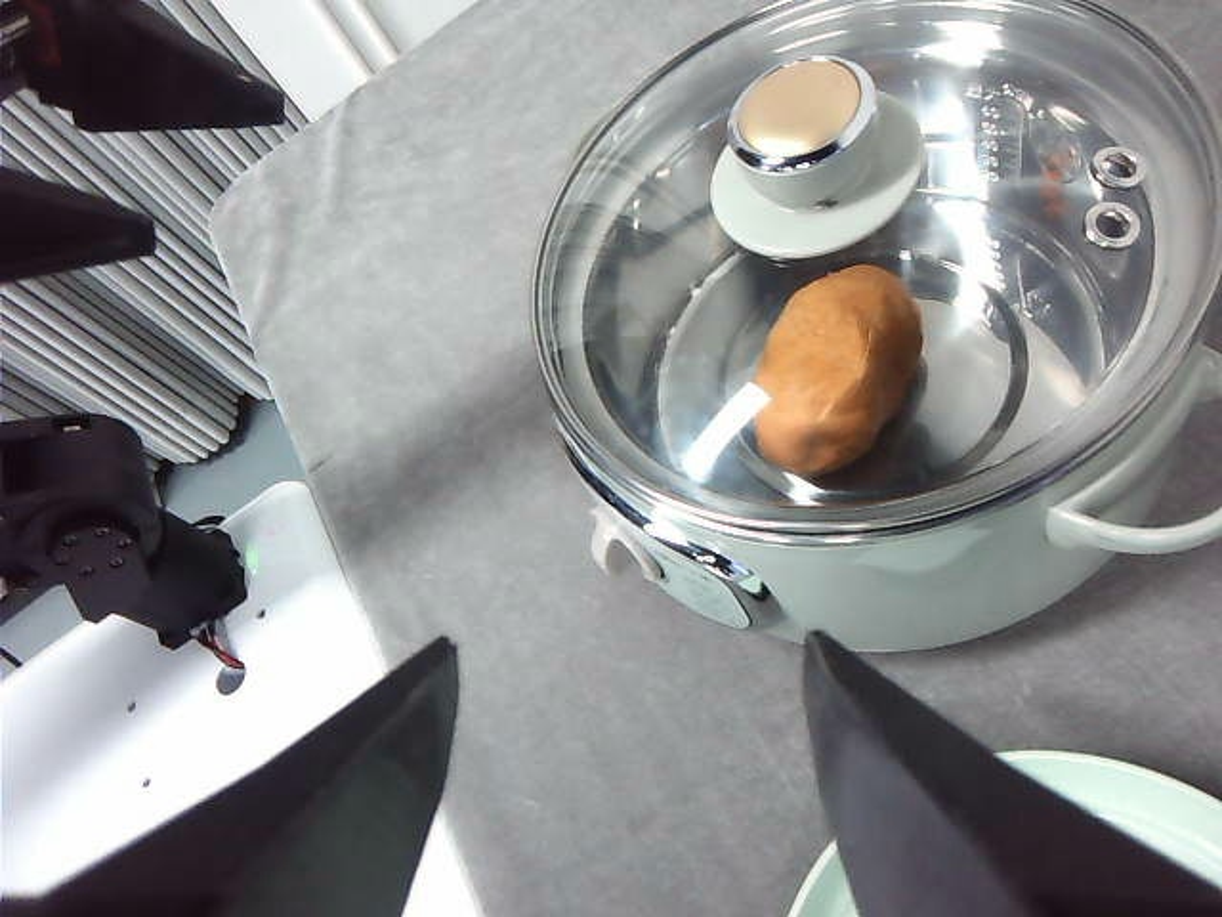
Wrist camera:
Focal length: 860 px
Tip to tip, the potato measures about 0.089 meters.
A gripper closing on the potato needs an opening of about 0.062 meters.
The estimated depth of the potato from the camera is 0.331 meters.
